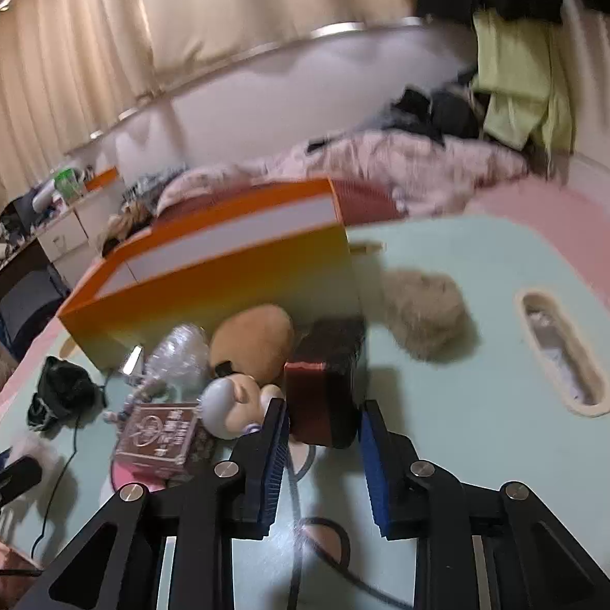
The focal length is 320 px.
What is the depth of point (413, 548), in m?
0.10
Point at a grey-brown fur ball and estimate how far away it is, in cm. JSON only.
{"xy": [426, 313], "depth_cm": 15.1}
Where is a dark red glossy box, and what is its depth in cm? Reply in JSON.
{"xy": [325, 391], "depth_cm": 10.6}
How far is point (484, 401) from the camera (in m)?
0.14
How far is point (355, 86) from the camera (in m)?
1.02
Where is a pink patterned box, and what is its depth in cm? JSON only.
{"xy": [158, 440], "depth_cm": 14.9}
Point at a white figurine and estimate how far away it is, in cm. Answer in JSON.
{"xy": [232, 401], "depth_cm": 14.5}
